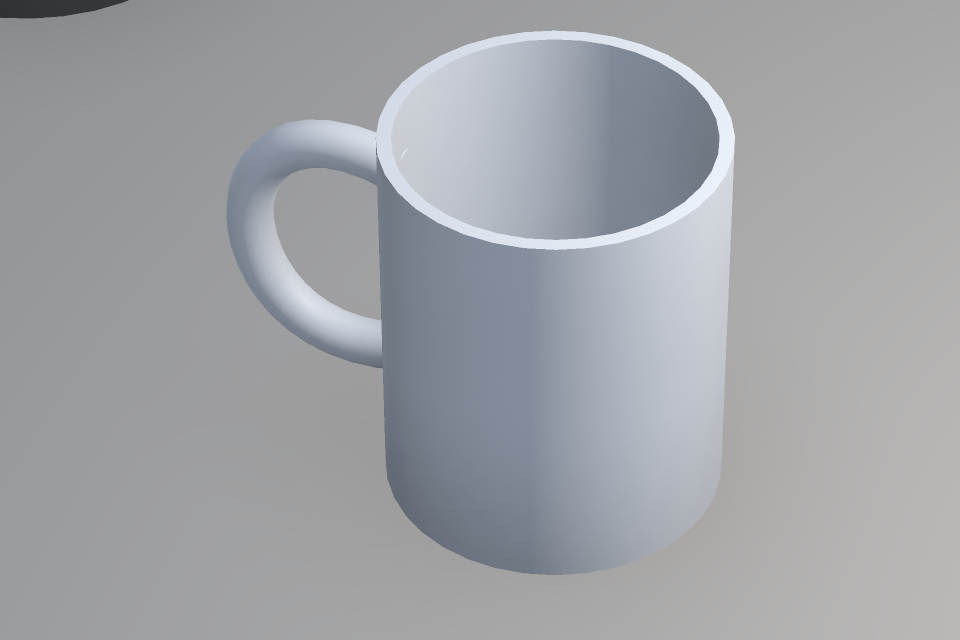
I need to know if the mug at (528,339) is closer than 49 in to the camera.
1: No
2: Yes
2: Yes
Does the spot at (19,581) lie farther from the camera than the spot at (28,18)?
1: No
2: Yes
1: No
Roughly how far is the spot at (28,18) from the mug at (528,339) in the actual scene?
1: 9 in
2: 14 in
1: 9 in
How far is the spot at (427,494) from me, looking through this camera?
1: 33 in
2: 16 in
1: 33 in
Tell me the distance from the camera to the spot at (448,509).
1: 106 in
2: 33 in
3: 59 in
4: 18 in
2: 33 in
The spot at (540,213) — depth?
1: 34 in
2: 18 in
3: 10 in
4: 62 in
1: 34 in
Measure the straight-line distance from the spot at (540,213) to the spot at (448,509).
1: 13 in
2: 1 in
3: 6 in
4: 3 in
4: 3 in
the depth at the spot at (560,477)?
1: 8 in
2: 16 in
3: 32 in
3: 32 in
